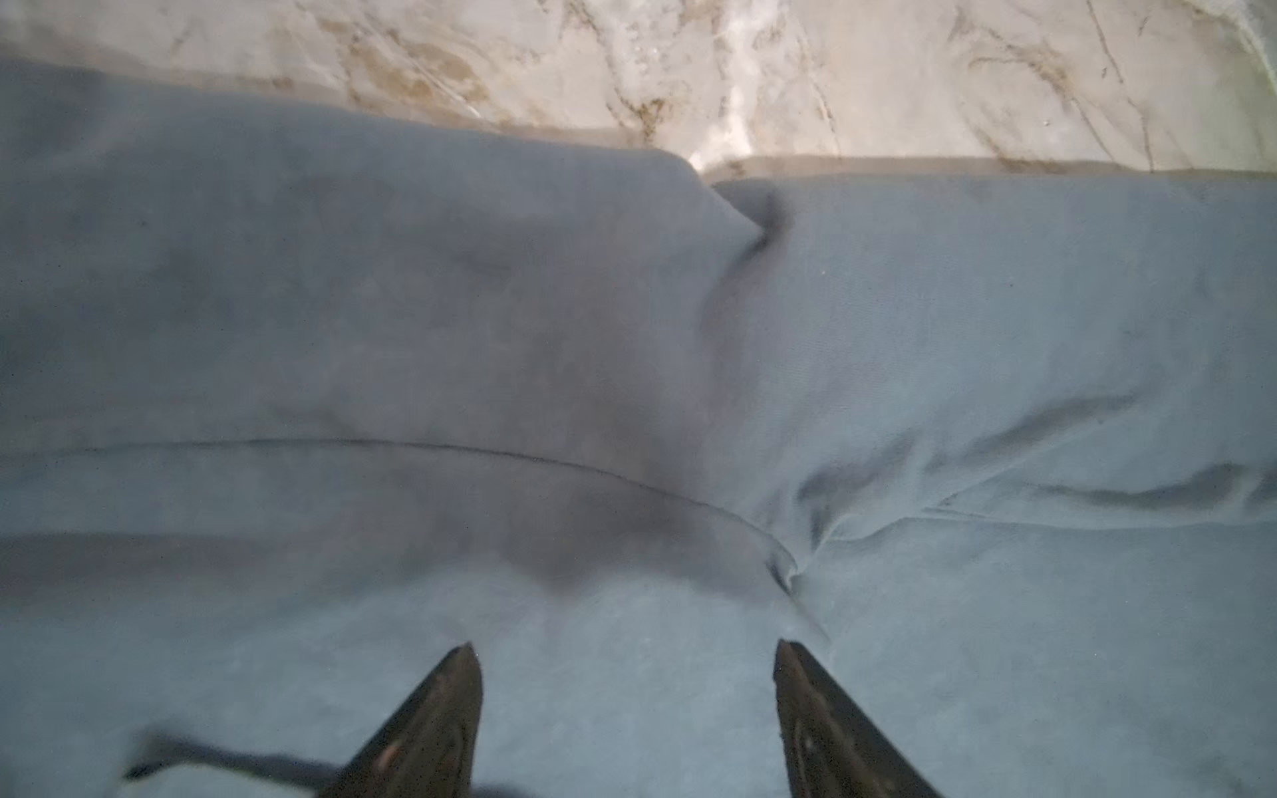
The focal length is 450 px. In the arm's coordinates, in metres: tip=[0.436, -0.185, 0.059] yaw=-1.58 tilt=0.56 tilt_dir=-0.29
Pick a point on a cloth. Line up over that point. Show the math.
Cloth: at (423, 389)
Where the gripper would land: (602, 603)
Gap right in the image ≈ -0.054 m
Gap up in the image ≈ 0.061 m
Image right, in the arm's axes = (cos(yaw), sin(yaw)) = (cos(-1.58), sin(-1.58)) = (-0.009, -1.000)
Image up, in the arm's axes = (-sin(yaw), cos(yaw)) = (1.000, -0.009)
Move = gap right × image right + gap up × image up = -0.054 × (-0.009, -1.000) + 0.061 × (1.000, -0.009) = (0.061, 0.053) m
Target = tip + move = (0.436, -0.185) + (0.061, 0.053) = (0.497, -0.132) m
Length of the move = √(0.061² + 0.053²) = 0.081 m
Lined up before the move (within 0.02 m)? 0.081 ≥ 0.02, so no
